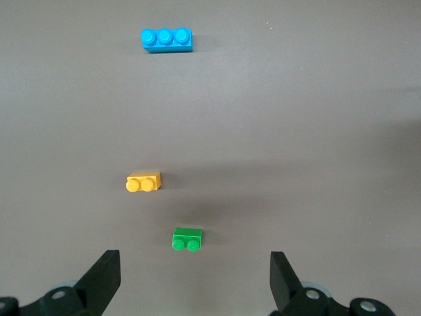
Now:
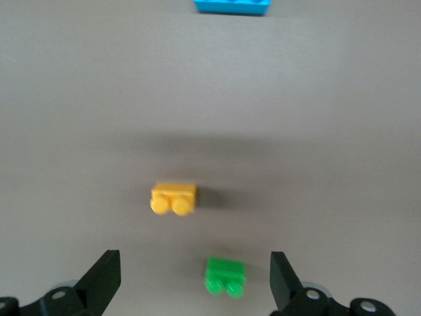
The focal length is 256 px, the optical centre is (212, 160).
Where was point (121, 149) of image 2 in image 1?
[104, 150]
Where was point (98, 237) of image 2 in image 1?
[92, 219]
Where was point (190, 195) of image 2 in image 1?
[154, 177]
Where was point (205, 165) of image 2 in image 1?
[165, 156]
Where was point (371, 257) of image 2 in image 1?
[295, 215]
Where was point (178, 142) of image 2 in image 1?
[144, 142]
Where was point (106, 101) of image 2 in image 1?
[91, 117]
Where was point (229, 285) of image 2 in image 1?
[189, 243]
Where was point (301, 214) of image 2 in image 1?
[238, 187]
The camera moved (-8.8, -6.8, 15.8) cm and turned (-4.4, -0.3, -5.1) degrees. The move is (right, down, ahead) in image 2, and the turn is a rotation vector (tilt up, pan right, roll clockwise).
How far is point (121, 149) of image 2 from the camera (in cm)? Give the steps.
Same point in image 1: (104, 150)
Lens distortion: small
With the camera's turn undone = (104, 150) rotated by (4.4, 0.3, 5.1) degrees = (107, 121)
Shift in y = 121 - 149 = -28 px
Pixels from centre = 121 - 160 = -39 px
Depth = (focal length * move down - pixels from centre * move ahead) / shift = (256 * (-6.8) - (-39) * 15.8) / (-28) = (-1740.8 - (-616.2)) / (-28) = -1124.6 / (-28) = 40.2 cm
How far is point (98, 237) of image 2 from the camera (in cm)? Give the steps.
Same point in image 1: (92, 219)
Lens distortion: small
With the camera's turn undone = (92, 219) rotated by (4.4, 0.3, 5.1) degrees = (91, 188)
Shift in y = 188 - 237 = -49 px
Pixels from centre = 188 - 160 = 28 px
Depth = (focal length * move down - pixels from centre * move ahead) / shift = (256 * (-6.8) - 28 * 15.8) / (-49) = (-1740.8 - 442.4) / (-49) = -2183.2 / (-49) = 44.6 cm
